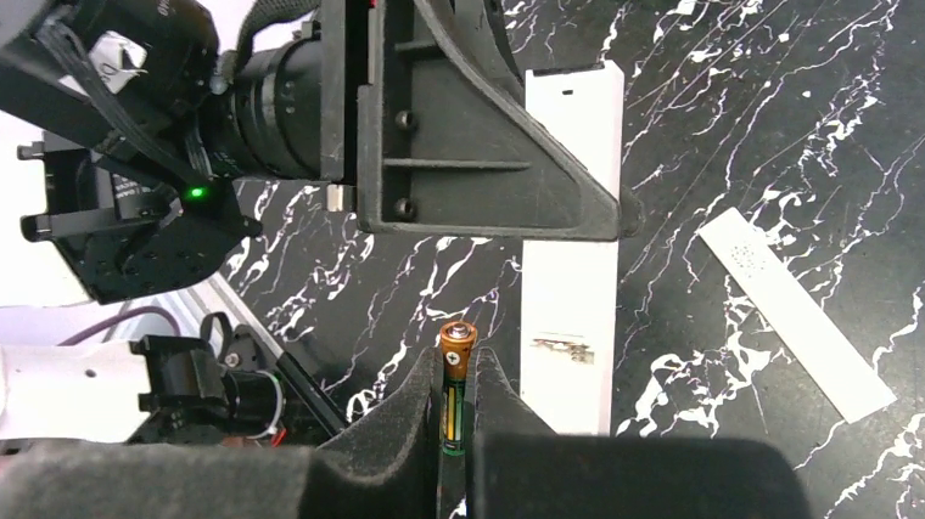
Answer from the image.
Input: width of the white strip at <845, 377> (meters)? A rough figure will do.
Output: I'd say 0.03 m.
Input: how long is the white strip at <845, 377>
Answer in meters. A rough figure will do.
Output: 0.15 m or so.
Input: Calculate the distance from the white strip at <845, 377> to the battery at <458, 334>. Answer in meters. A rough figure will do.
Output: Close to 0.28 m.
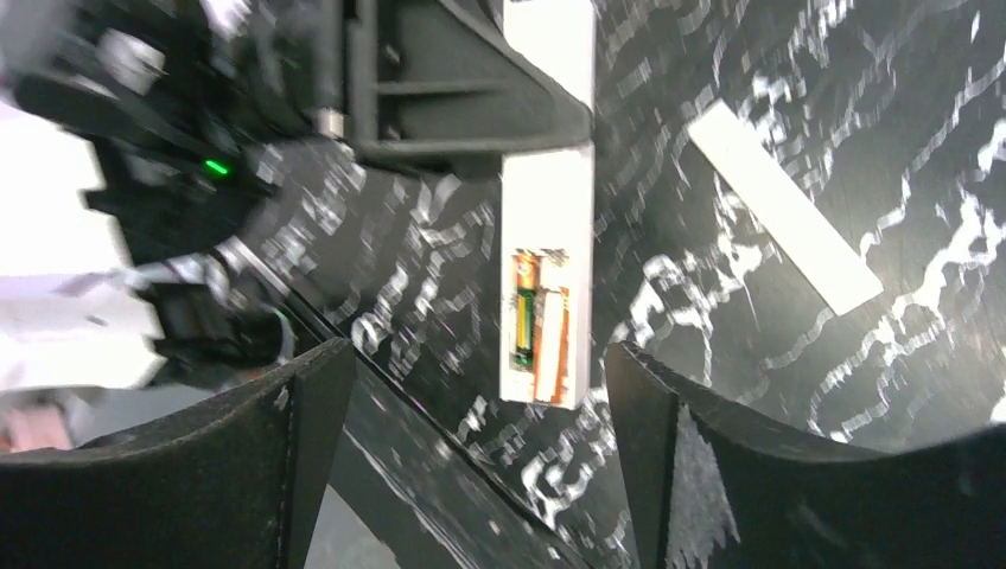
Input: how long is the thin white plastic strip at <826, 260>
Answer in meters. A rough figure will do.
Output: 0.16 m or so.
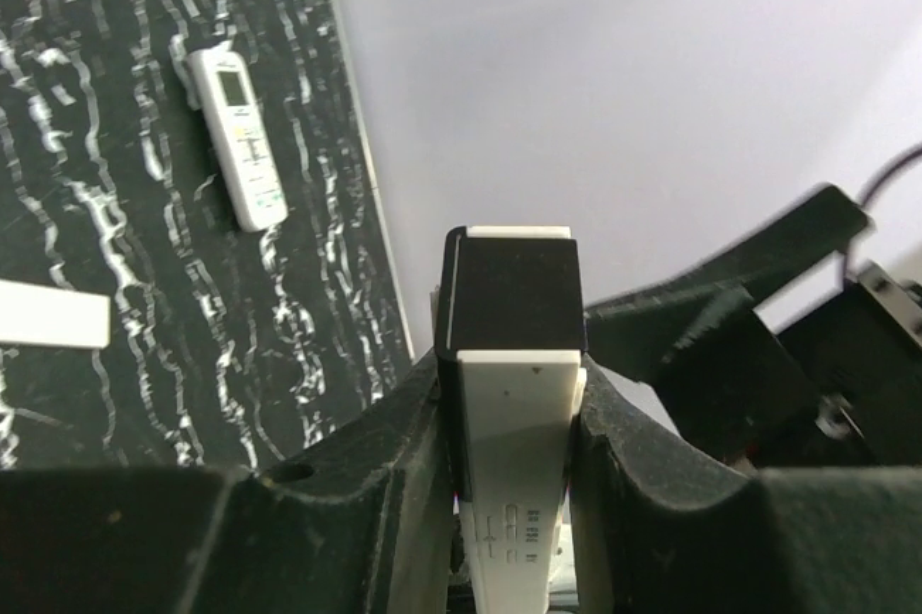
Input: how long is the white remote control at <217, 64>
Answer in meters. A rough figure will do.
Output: 0.13 m or so.
